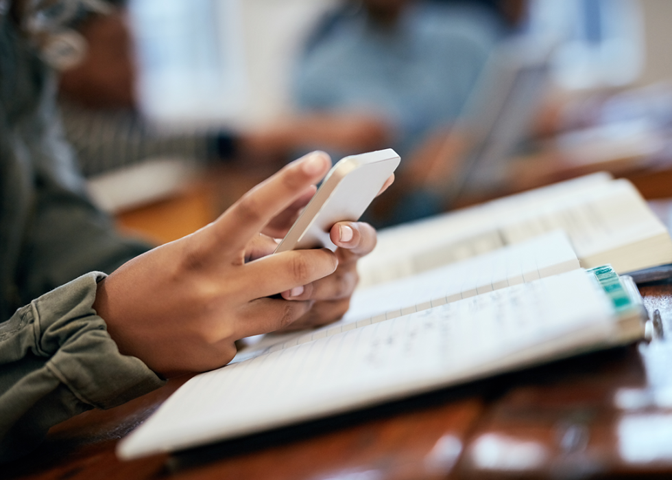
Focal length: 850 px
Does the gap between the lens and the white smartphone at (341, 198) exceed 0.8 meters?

no

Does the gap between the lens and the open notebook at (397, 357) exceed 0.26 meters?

yes

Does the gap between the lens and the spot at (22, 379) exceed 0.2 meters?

yes

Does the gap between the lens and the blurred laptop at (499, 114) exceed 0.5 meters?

yes

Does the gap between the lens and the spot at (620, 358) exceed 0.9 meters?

no

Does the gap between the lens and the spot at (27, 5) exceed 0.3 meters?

yes

